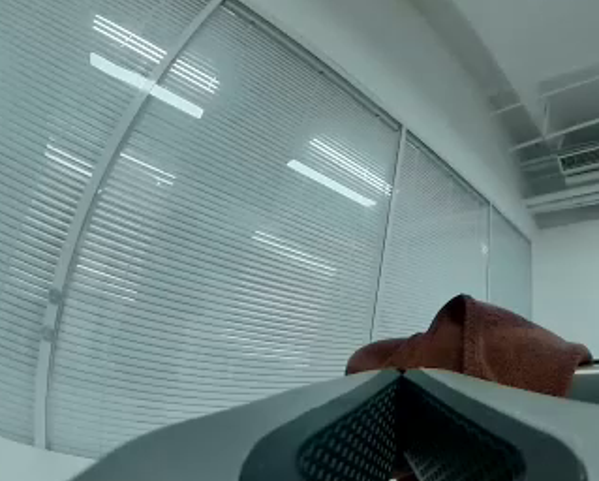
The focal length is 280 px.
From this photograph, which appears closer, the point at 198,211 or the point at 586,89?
the point at 198,211

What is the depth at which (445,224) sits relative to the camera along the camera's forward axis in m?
1.849

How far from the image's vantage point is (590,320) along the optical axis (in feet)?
6.448

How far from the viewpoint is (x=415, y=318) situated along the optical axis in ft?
5.214

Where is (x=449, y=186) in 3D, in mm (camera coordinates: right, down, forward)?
(1132, -429, 1950)

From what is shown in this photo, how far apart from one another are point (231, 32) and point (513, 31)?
7.590 ft

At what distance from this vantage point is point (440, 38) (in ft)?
7.177

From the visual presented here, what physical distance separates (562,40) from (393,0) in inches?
62.48

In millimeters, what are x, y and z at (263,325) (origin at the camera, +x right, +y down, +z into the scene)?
(-156, 349, 1202)

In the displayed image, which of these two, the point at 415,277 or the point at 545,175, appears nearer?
the point at 415,277

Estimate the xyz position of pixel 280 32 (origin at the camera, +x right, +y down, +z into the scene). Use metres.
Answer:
(-0.170, -1.078, 1.361)

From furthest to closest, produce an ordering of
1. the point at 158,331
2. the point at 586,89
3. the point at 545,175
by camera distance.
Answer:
the point at 545,175
the point at 586,89
the point at 158,331

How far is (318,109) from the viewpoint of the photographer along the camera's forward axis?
1462 mm

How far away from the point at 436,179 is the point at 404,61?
971 mm

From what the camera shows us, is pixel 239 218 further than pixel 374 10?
No

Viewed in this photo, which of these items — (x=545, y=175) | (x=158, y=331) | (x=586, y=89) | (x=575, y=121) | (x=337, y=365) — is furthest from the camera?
(x=545, y=175)

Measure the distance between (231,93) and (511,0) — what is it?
7.591 ft

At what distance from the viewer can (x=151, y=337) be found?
3.304 ft

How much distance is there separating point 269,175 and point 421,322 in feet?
4.013

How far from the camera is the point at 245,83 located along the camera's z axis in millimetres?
1280

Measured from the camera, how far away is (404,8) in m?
1.954

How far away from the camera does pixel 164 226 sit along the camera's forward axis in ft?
3.537

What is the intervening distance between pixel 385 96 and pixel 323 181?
82.8 centimetres
